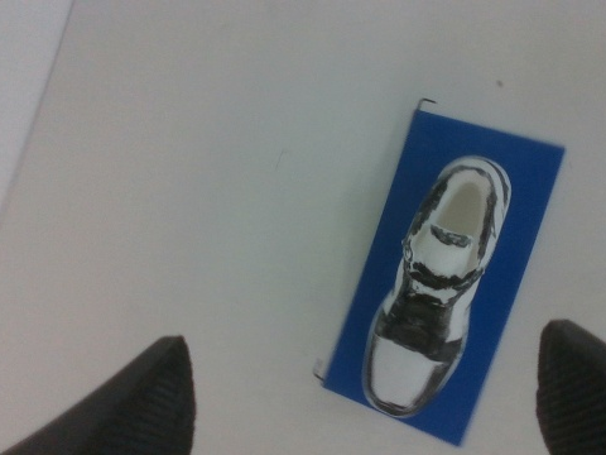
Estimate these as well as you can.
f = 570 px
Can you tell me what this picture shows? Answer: A white shoe with black markings sits on a blue rectangle against a pale surface, with dark blurry gripper fingers at the lower edges.
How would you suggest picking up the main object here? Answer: Grip gently across its narrow middle
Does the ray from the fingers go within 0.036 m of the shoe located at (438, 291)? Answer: nope
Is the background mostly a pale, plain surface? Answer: Yes, it's pale and plain
